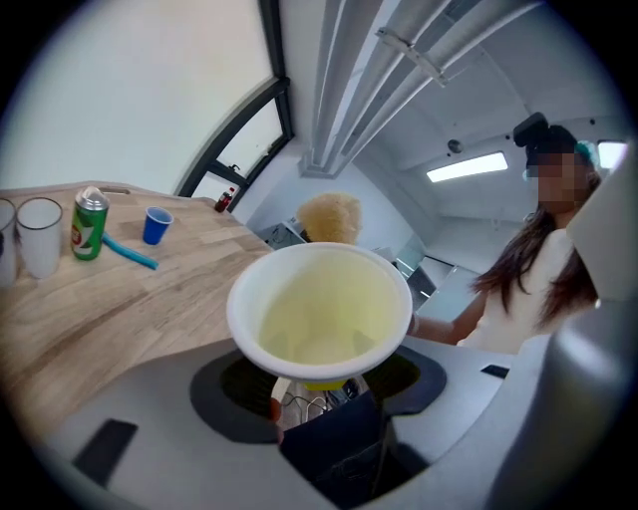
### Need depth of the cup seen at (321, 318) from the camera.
3.5 in

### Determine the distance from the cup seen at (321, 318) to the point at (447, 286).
132.8 in

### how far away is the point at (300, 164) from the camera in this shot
83.2 in

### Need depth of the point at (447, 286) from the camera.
92.2 in

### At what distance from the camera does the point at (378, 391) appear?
2.6 in

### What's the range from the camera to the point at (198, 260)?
14.6 in

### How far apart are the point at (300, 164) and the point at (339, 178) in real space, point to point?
34.4 in

